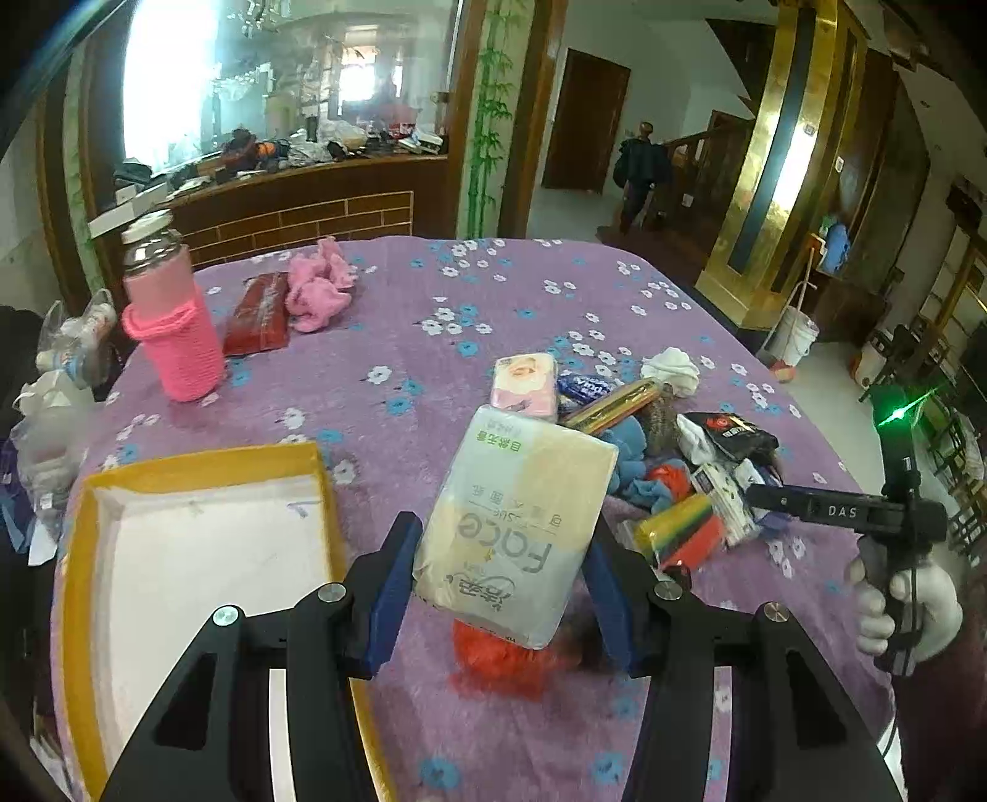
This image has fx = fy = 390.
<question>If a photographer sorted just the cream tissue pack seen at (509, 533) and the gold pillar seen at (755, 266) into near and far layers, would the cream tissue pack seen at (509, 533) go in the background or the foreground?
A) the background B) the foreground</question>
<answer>B</answer>
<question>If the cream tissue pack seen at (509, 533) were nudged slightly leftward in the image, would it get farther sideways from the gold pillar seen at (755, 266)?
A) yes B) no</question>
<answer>A</answer>
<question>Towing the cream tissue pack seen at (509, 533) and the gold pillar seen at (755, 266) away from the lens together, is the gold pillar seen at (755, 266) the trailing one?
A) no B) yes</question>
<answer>A</answer>
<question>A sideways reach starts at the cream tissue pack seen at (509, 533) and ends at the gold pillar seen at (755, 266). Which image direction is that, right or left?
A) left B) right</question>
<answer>B</answer>
